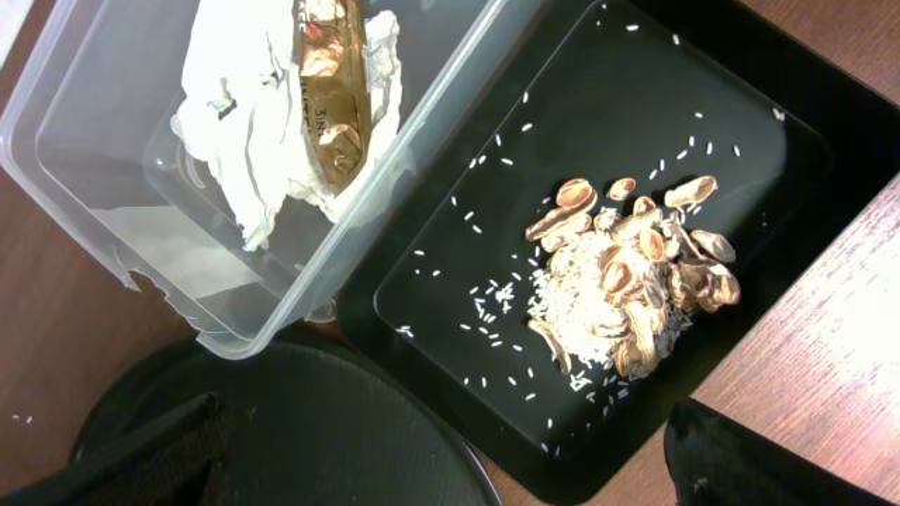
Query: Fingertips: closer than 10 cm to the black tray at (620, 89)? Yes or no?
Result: no
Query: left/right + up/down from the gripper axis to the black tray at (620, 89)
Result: right by 10.3 cm / up by 4.7 cm
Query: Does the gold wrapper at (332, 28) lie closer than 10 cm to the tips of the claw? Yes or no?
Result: no
